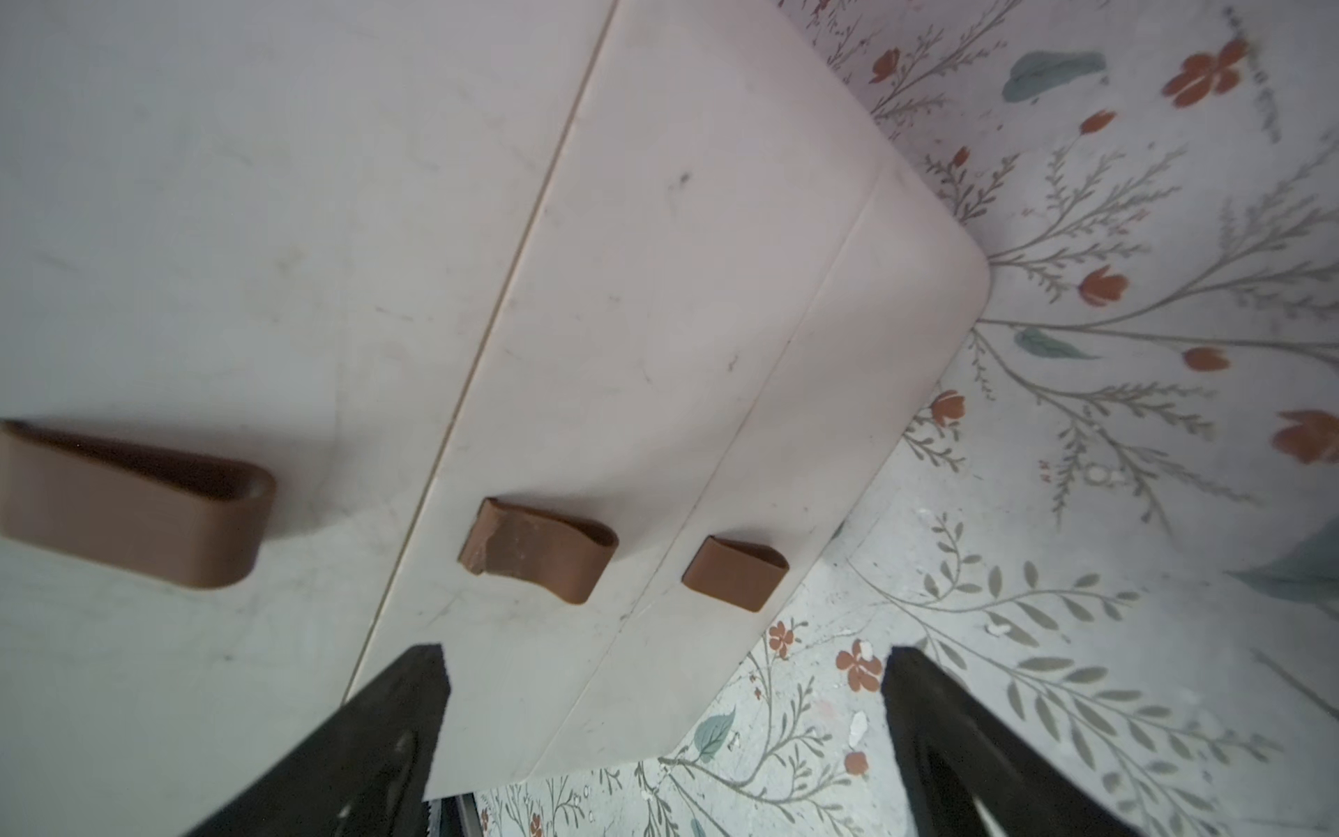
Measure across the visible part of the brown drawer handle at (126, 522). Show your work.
True span ≈ 2.1 cm
Endpoints: (118, 567), (140, 445)
Span in the image = √((140 - 118)² + (567 - 445)²) = 124 px
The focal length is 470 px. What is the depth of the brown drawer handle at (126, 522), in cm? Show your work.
Depth = focal length · true span / span in the image = 470 · 2.1 / 124 = 8.0 cm
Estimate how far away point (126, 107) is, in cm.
6.5
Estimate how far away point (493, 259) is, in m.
0.092
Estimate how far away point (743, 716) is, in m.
0.205
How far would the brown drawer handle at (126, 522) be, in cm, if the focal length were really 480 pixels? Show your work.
Depth = focal length · true span / span in the image = 480 · 2.1 / 124 = 8.1 cm
